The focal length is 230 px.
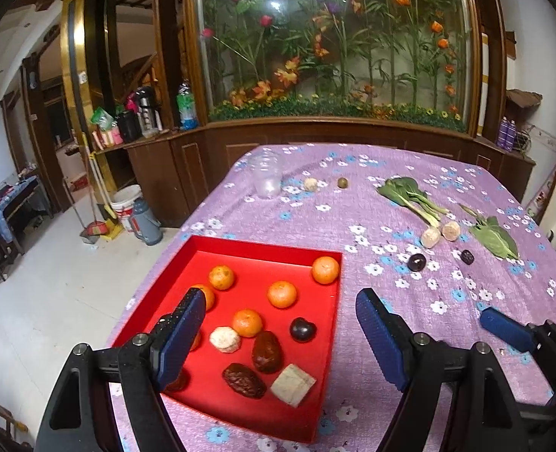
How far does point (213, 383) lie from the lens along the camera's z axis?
0.20 m

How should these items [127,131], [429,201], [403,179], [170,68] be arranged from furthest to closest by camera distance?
[127,131] → [170,68] → [403,179] → [429,201]

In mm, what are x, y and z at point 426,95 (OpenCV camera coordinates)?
(930, -828, 1082)

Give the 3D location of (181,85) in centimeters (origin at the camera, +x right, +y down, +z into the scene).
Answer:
(-61.7, -90.1, 120.4)

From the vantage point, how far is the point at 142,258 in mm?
1498

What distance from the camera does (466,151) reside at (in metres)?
1.11

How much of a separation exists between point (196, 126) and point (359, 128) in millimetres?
1027

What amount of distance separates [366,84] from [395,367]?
1486mm

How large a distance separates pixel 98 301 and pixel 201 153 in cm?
125.3

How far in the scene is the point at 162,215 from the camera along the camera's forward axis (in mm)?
1689

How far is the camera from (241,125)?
52.51 inches

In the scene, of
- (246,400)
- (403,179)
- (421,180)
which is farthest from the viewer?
(421,180)

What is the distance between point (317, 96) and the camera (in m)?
1.24

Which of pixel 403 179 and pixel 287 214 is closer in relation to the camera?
pixel 287 214

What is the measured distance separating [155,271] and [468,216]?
62.9cm

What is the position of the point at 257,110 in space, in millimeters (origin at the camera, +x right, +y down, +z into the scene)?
(-128, -713, 1315)

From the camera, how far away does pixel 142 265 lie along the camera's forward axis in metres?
1.44

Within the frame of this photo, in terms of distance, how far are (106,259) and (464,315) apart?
2.08 metres

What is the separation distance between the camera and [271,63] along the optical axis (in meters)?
1.14

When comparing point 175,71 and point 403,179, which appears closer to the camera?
point 403,179

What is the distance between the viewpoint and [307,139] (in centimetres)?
132.6

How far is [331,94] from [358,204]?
3.582ft

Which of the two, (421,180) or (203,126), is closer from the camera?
(421,180)
